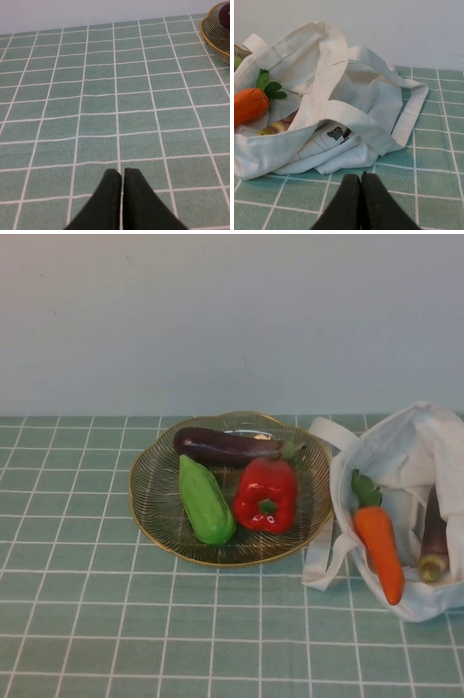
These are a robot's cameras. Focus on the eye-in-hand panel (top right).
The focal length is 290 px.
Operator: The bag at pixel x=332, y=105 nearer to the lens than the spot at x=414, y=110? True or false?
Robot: True
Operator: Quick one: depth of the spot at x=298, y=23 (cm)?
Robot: 56.1cm
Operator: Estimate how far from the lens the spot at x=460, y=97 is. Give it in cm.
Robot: 48.4cm
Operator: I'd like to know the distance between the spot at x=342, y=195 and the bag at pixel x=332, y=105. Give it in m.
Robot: 0.201m
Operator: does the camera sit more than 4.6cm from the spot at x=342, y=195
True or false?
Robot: True
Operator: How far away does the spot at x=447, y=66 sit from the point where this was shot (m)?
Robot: 0.569m
